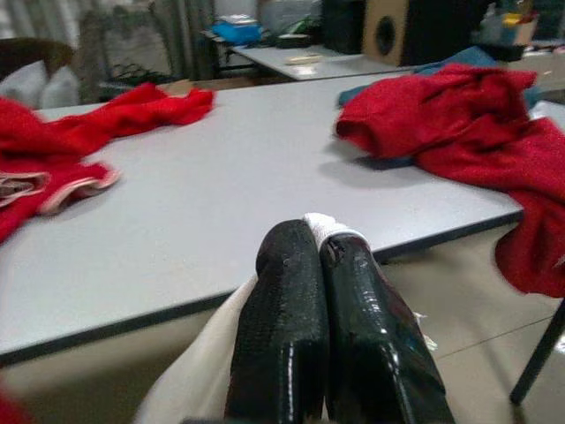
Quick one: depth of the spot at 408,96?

It's 18.9 in away.

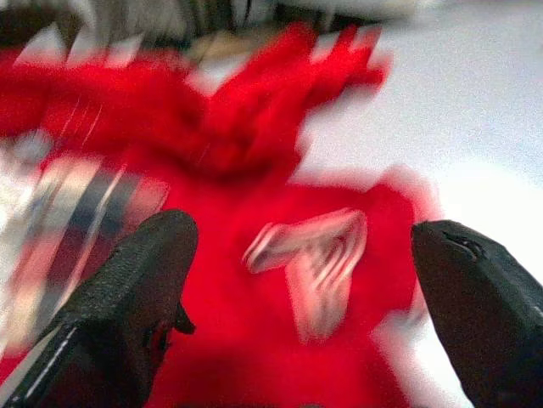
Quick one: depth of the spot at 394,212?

It's 8.2 in away.

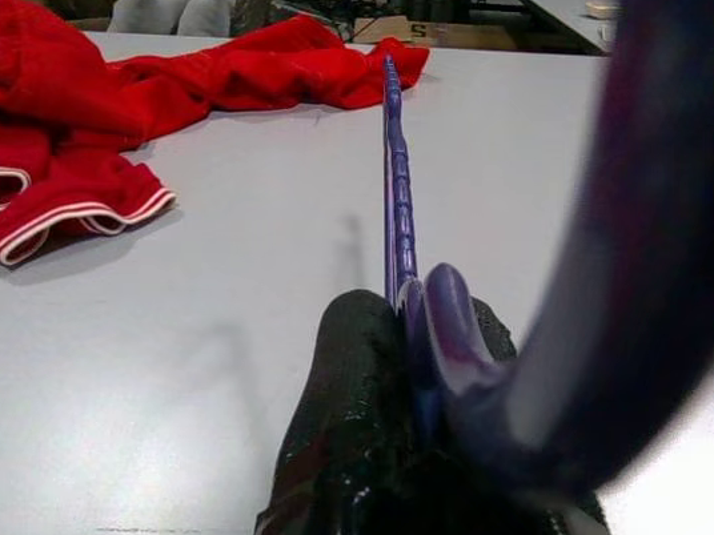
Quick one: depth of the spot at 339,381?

It's 2.6 in away.

